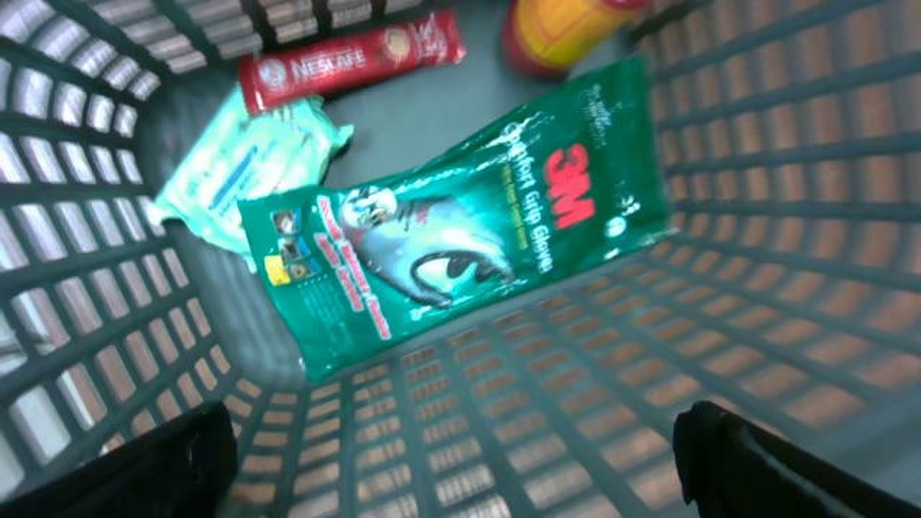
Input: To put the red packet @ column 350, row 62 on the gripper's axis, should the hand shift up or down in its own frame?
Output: up
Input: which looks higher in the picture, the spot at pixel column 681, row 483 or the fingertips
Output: the fingertips
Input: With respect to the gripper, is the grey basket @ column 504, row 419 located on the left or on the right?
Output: right
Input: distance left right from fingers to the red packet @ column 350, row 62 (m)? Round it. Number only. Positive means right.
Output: -0.07
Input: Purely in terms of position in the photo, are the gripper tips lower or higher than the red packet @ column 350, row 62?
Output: lower
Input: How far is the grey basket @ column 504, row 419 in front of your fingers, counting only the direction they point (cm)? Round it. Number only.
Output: 11
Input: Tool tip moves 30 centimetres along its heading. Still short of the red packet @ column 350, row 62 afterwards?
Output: no
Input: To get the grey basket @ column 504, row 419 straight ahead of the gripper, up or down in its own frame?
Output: down
